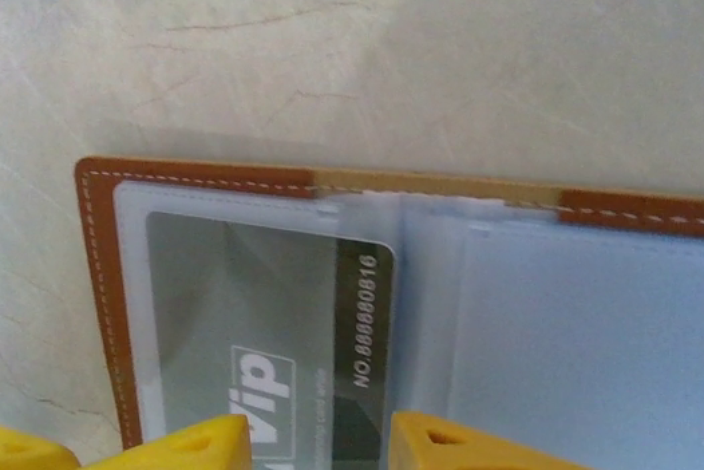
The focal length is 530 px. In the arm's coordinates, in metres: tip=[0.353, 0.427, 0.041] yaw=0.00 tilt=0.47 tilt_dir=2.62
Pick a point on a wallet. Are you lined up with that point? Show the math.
Wallet: pixel (558, 319)
Where the gripper would land: (346, 404)
Gap right in the image: about 0.037 m
Gap up in the image: about 0.020 m
Image right, in the arm's axes = (cos(yaw), sin(yaw)) = (cos(0.00), sin(0.00)) = (1.000, 0.000)
Image up, in the arm's axes = (-sin(yaw), cos(yaw)) = (0.000, 1.000)
Move = gap right * image right + gap up * image up = 0.037 * (1.000, 0.000) + 0.020 * (0.000, 1.000) = (0.037, 0.020) m
Goal = tip + move = (0.353, 0.427) + (0.037, 0.020) = (0.390, 0.447) m
Distance to move = sqrt(0.037^2 + 0.020^2) = 0.042 m
Lined up (within 0.02 m)? 0.042 >= 0.02, so no
